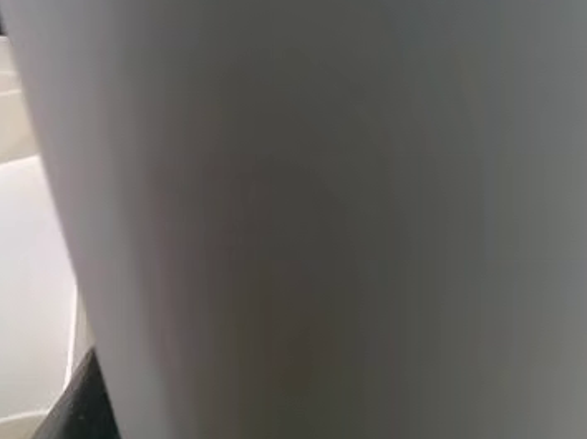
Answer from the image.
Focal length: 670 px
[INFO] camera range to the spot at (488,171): 4.5 centimeters
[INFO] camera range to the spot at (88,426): 6.2 centimeters
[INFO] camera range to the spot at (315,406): 5.2 centimeters
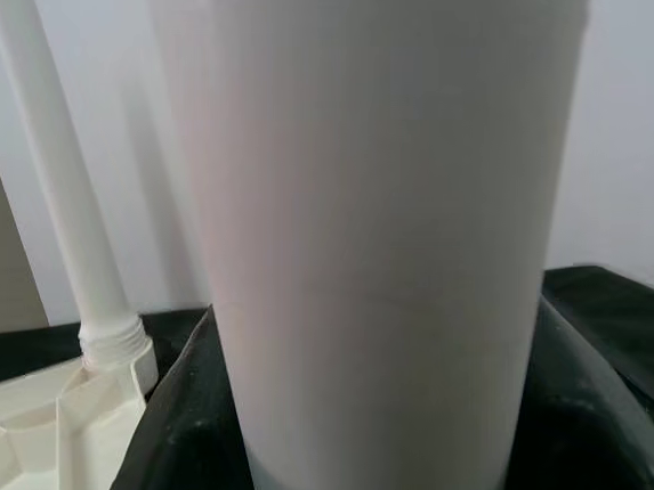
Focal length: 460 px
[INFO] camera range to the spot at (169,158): 44.5 centimeters
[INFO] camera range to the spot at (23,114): 29.5 centimeters
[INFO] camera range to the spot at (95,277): 33.1 centimeters
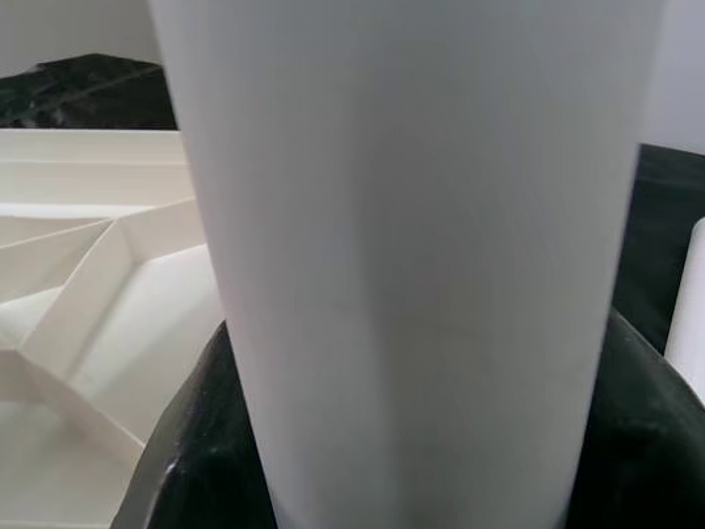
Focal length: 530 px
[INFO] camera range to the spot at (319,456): 5.6 centimeters
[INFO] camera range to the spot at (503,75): 4.4 centimeters
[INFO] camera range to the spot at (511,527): 5.8 centimeters
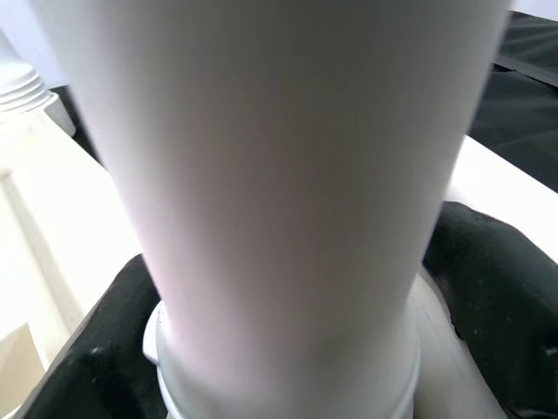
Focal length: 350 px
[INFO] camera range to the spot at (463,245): 7.0 centimeters
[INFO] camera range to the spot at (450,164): 5.1 centimeters
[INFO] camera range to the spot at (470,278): 6.7 centimeters
